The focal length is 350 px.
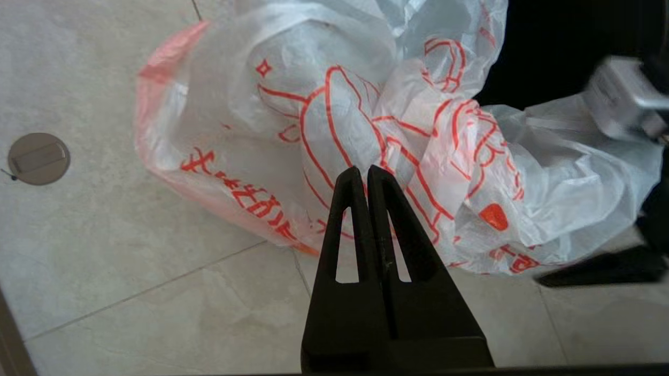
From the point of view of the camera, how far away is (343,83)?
14.7 cm

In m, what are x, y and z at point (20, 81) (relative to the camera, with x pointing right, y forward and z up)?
(-0.362, 0.404, 0.122)

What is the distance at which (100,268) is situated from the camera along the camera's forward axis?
402 millimetres

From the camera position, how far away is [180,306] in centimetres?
41.0

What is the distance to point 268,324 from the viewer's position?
0.43 meters

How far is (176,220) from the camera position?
41.6cm

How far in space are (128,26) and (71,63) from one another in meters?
0.08

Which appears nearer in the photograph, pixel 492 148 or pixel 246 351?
pixel 492 148

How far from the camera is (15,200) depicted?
0.39 metres

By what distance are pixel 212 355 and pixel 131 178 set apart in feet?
0.76

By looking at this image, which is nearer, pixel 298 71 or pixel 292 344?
pixel 298 71

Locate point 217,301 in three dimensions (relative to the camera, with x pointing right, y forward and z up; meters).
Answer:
(-0.140, 0.417, -0.136)

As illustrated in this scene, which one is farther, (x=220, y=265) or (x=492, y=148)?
(x=220, y=265)

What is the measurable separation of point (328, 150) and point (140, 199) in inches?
13.71

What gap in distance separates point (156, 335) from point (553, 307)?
554 millimetres

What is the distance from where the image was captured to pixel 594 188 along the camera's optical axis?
0.17 metres

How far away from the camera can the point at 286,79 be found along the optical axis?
0.486 feet

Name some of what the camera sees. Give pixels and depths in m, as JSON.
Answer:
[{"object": "new bag", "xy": [336, 130], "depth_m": 0.145}, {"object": "cover", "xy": [38, 159], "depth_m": 0.400}]
